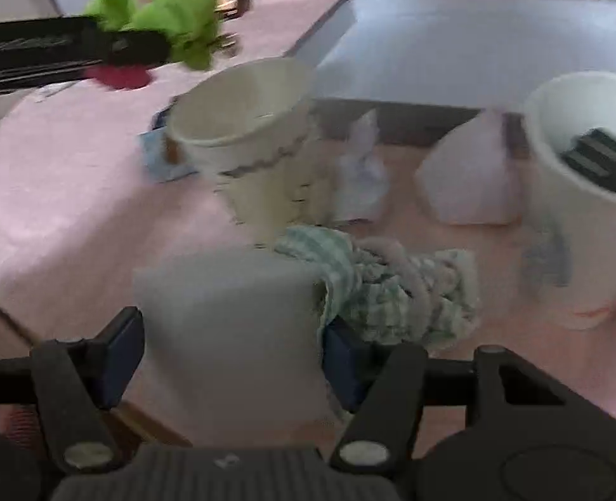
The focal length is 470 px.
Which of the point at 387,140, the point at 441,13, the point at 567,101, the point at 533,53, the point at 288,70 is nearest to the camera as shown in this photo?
the point at 567,101

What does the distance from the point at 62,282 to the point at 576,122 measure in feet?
1.006

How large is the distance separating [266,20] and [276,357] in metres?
0.511

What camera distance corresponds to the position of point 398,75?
0.351m

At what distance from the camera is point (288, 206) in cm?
22.9

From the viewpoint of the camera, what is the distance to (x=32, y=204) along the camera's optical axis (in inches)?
14.54

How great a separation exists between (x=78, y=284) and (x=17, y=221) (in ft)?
0.445

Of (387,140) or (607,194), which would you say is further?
(387,140)

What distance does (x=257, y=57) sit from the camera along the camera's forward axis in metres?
0.450

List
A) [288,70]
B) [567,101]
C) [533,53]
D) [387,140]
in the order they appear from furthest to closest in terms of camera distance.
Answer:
1. [533,53]
2. [387,140]
3. [288,70]
4. [567,101]

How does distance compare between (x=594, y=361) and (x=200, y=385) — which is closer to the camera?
(x=200, y=385)

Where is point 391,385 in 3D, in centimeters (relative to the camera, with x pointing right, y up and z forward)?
(1.5, -2.4, 8.2)

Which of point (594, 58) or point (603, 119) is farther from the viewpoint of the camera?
point (594, 58)

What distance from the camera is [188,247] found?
280mm

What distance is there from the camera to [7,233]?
1.141 feet

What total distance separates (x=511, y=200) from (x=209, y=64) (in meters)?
0.180

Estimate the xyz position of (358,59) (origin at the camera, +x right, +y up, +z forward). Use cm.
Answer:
(4.7, 16.4, 38.7)

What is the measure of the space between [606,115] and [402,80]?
0.687 feet

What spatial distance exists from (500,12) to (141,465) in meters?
0.458

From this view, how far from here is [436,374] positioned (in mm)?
91

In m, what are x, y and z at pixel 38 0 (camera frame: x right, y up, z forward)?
(-0.401, 0.380, 0.562)

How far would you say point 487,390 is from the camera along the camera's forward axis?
0.253 ft

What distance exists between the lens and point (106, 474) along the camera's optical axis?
0.052 meters
